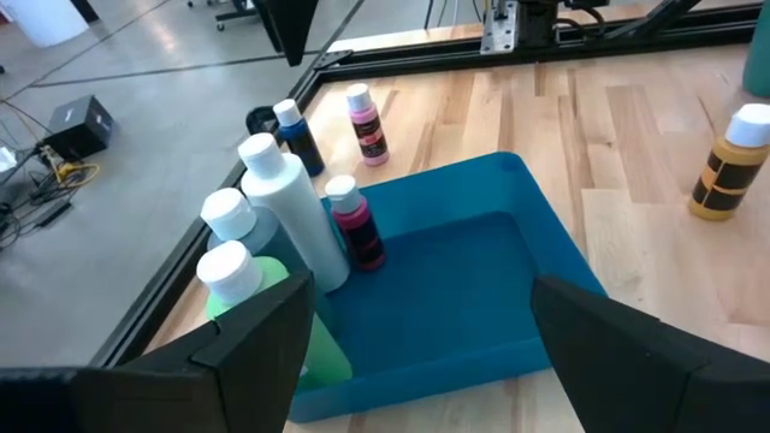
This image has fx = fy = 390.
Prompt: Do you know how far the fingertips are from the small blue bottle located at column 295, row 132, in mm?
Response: 401 mm

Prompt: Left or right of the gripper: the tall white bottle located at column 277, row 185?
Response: left

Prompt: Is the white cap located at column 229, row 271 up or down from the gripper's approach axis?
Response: down

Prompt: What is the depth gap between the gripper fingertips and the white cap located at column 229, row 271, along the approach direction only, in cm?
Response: 7.9 cm

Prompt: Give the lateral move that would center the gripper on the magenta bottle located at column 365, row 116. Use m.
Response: left 0.039 m

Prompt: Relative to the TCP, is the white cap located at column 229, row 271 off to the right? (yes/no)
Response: no

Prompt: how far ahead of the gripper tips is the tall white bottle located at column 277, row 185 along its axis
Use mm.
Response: 179 mm

